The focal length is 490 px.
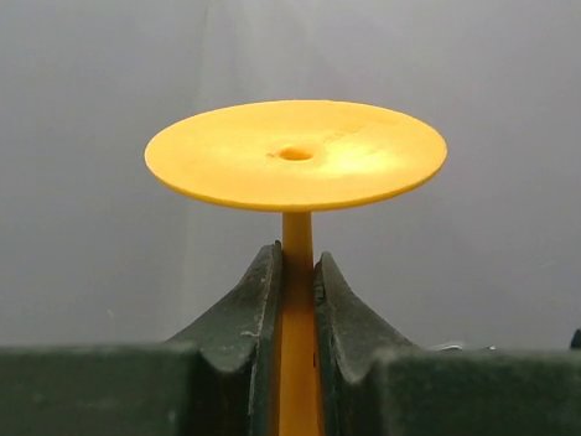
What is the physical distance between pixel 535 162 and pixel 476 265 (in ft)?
0.65

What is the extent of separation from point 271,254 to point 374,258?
0.80 m

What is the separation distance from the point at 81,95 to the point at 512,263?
2.465 feet

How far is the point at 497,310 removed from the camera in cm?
82.9

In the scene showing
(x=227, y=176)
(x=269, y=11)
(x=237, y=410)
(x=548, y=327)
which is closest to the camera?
(x=237, y=410)

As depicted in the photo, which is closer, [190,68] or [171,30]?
[171,30]

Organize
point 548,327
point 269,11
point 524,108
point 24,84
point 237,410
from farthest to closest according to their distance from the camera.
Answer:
point 269,11, point 548,327, point 524,108, point 24,84, point 237,410

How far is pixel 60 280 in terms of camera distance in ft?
2.69

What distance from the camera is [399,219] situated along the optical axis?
34.41 inches

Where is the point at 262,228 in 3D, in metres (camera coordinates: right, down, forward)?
(-0.059, 0.021, 1.021)

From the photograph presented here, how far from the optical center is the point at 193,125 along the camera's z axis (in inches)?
5.27

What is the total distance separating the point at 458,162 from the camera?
31.47 inches

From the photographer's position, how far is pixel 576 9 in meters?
0.67

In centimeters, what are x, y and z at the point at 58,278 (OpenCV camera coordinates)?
(-38.3, 9.9, 81.5)

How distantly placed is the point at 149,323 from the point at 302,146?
102.2cm

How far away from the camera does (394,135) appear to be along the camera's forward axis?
0.13 meters

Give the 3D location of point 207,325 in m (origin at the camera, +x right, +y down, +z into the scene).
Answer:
(-0.015, 0.019, 0.089)

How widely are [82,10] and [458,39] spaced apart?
23.15 inches

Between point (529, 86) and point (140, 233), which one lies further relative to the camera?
point (140, 233)

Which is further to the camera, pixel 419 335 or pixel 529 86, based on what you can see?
pixel 419 335

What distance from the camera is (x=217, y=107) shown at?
99.9 cm

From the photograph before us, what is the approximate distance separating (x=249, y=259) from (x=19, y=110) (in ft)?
1.74

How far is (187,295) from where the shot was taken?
1.16 m
